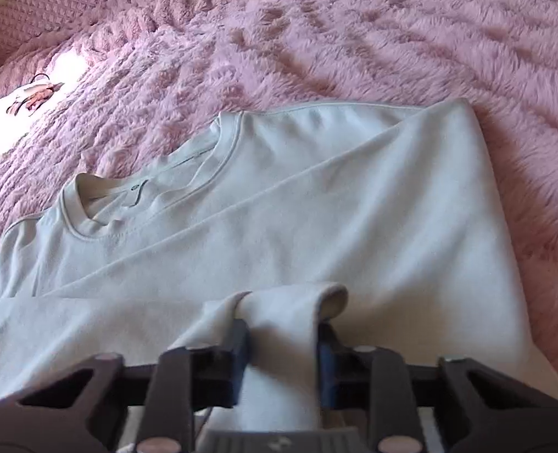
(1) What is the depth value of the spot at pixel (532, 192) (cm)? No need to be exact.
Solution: The spot at pixel (532, 192) sits about 18 cm away.
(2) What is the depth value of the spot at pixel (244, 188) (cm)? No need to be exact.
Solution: The spot at pixel (244, 188) sits about 26 cm away.
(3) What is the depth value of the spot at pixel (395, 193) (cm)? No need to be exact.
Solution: The spot at pixel (395, 193) sits about 21 cm away.
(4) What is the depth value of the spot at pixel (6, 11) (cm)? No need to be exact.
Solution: The spot at pixel (6, 11) sits about 152 cm away.
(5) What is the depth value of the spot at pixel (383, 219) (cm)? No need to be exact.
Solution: The spot at pixel (383, 219) sits about 20 cm away.
